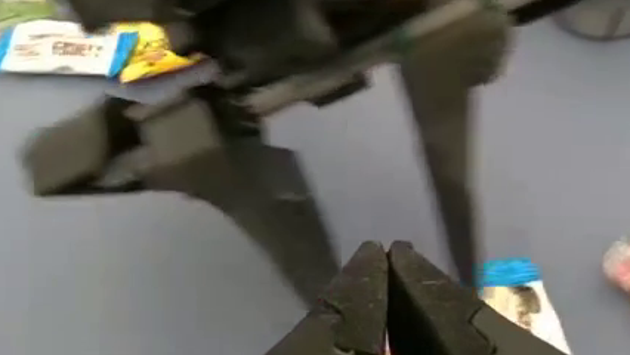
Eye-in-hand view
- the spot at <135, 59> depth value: 28.3 centimetres
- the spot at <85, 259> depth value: 21.2 centimetres
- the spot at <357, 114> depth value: 25.0 centimetres
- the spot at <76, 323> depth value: 19.3 centimetres
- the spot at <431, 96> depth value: 11.8 centimetres
